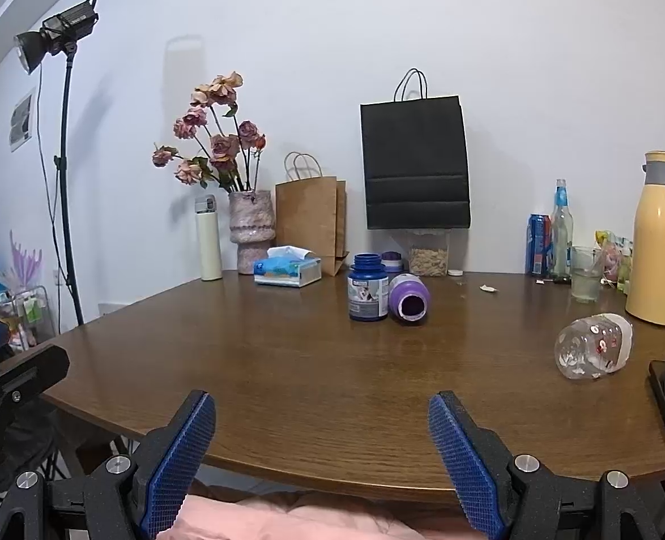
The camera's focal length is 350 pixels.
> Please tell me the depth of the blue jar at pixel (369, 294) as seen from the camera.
509 mm
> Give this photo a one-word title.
Tabletop
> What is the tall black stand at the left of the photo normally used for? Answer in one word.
Lighting
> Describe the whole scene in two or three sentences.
A brown wooden table stands against a plain white wall, with a vase of flowers, paper bags, a tissue pack, jars, bottles and a yellow thermos on or around it. A clear container lies on its side toward the right, and much of the middle of the table is empty. Two dark gripper fingers with blue inner pads show at the bottom, and a lamp on a black stand is at the left.
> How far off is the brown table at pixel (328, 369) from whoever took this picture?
353 mm
